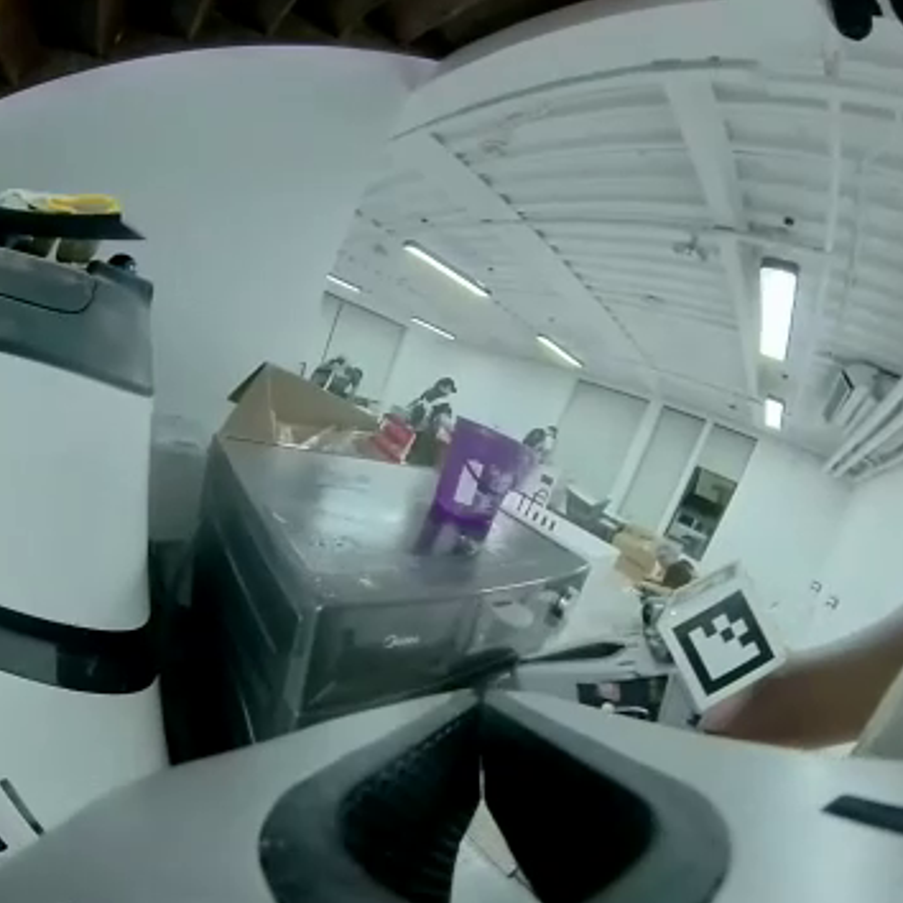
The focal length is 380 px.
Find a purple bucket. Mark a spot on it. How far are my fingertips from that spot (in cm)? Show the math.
Where the fingertips would meet: pixel (501, 677), depth ≈ 11.0 cm
Purple bucket: pixel (480, 470), depth ≈ 72.2 cm
Ahead = object depth - fingertip depth = 72.2 - 11.0 = 61.2 cm
Right of the fingertips ≈ 0.3 cm
Down from the fingertips ≈ -11.1 cm
Straight-line distance = √(ahead² + right² + down²) = √(61.2² + 0.3² + (-11.1)²) = 62.2 cm
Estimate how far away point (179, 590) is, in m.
0.73
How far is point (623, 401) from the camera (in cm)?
481.1
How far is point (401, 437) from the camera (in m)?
1.09
